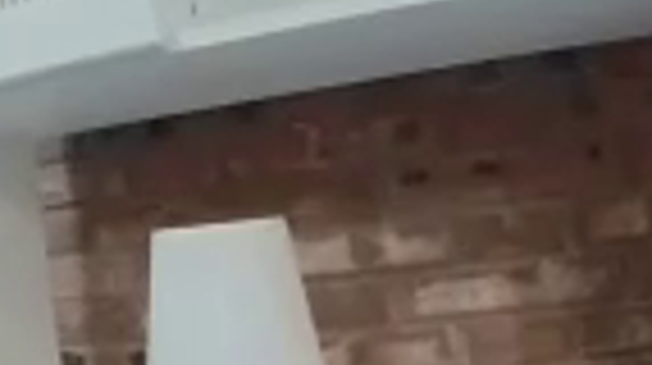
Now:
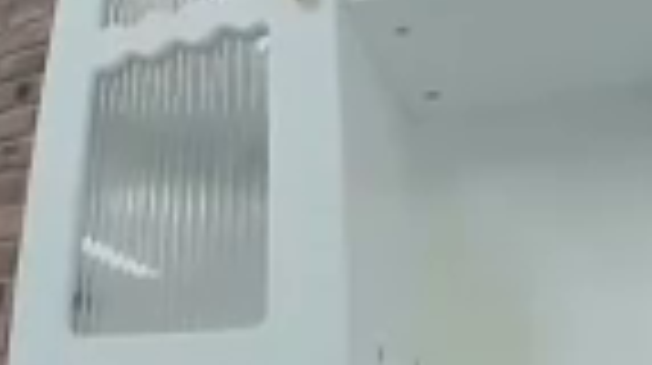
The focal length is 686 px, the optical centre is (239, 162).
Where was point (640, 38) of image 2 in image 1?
out of view
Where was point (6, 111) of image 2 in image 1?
out of view
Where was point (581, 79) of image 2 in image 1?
out of view
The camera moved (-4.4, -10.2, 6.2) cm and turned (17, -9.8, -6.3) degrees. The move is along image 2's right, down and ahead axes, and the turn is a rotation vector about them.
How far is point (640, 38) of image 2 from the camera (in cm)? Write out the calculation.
Same point in image 1: out of view, so can't triangulate
Estimated depth ≈ 57.6 cm
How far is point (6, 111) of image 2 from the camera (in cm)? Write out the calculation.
Same point in image 1: out of view, so can't triangulate
Estimated depth ≈ 119.3 cm
